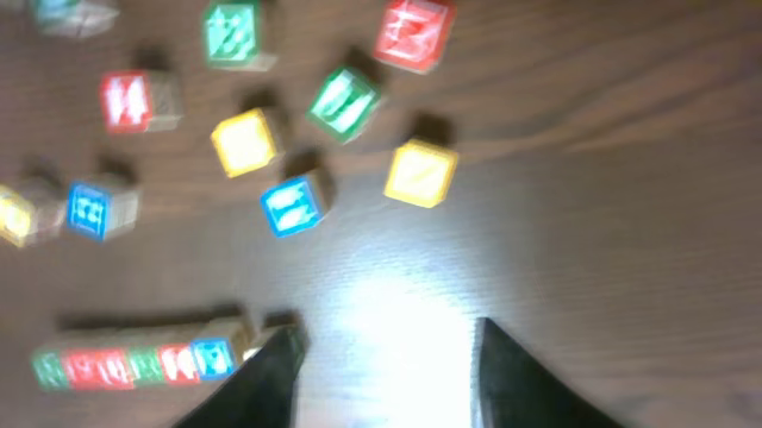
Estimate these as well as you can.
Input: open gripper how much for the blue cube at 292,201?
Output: 4 centimeters
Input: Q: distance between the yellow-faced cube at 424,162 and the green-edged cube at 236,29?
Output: 13 centimeters
